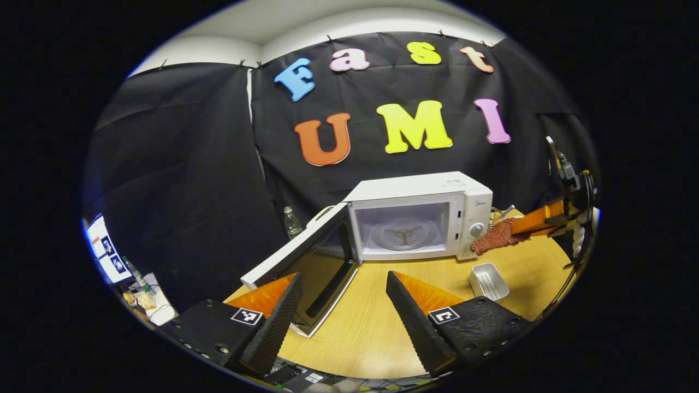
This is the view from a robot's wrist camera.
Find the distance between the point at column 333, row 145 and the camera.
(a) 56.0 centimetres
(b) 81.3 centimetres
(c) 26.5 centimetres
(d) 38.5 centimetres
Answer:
b
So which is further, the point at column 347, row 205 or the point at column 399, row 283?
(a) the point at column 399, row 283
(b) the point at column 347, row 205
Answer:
b
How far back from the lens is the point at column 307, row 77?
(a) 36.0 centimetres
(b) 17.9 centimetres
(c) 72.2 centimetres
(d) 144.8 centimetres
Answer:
c
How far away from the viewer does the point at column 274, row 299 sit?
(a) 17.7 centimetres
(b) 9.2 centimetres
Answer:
b
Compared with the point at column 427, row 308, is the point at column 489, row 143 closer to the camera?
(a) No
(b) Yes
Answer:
a
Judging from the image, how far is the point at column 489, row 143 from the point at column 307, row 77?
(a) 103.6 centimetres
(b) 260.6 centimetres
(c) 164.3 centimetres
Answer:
a
